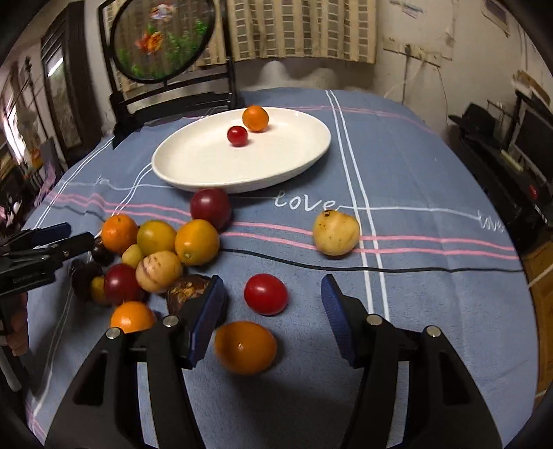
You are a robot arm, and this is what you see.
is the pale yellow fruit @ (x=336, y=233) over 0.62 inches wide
yep
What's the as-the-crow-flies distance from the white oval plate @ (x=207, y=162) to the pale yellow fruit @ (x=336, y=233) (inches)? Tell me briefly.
Just about 8.4 inches.
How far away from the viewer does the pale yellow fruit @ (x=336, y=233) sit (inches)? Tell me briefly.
Looks like 6.1 inches.
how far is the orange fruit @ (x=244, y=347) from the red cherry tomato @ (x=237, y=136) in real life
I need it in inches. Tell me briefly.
Roughly 11.0 inches.
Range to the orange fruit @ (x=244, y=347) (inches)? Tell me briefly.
4.0 inches or so.
